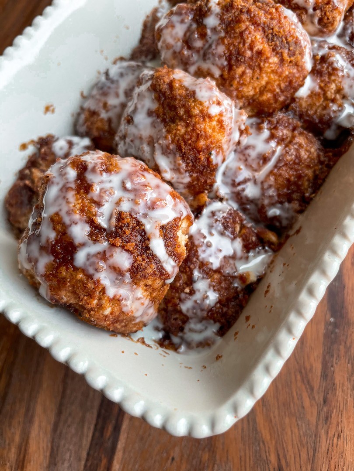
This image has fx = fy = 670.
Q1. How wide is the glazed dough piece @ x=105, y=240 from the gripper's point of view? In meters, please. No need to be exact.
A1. 0.07

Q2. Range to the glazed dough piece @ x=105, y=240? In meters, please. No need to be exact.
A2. 0.26

